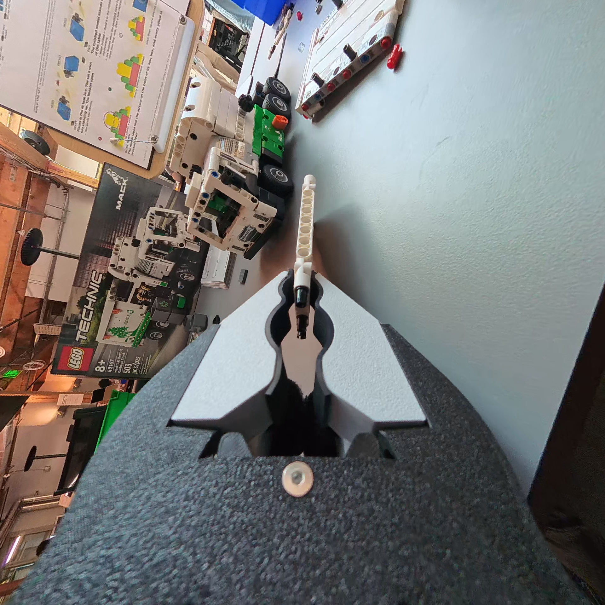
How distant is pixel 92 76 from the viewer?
0.459 metres

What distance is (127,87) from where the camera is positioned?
460 millimetres

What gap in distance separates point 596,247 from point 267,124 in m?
0.260

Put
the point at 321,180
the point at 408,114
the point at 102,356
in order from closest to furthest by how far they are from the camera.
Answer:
the point at 408,114, the point at 321,180, the point at 102,356

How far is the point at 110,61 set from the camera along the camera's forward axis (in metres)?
0.452

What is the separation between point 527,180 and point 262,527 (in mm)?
118

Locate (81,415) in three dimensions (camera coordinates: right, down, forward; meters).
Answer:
(-1.029, 0.527, 1.181)

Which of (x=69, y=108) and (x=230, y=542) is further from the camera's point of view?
(x=69, y=108)

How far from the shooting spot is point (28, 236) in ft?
8.419

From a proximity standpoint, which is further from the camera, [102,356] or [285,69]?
[102,356]

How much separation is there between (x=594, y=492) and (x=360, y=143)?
0.250m

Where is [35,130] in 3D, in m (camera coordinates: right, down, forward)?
(-4.857, -3.126, 4.617)

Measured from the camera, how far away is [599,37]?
75mm

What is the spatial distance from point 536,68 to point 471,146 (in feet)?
0.086

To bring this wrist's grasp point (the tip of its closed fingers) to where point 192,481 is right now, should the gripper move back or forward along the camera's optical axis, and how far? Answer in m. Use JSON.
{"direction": "back", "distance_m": 0.103}

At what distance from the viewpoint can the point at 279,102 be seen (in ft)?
0.892

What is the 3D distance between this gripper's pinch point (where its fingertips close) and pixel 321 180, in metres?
0.090

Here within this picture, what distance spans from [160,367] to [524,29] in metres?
0.572

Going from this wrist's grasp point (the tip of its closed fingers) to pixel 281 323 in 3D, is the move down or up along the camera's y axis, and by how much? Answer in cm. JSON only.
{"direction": "down", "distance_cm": 2.3}

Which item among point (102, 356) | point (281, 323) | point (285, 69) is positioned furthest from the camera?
point (102, 356)

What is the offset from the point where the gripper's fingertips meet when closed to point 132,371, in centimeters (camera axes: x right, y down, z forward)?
(-31.0, 14.0, 30.9)

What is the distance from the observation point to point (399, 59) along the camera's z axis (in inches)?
5.81

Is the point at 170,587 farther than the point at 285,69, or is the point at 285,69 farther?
the point at 285,69

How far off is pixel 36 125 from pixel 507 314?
7480 millimetres

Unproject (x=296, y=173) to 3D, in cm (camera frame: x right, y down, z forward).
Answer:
(-0.6, -11.9, 23.5)

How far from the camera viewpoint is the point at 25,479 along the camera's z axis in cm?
479.6

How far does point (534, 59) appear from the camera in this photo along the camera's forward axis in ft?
0.289
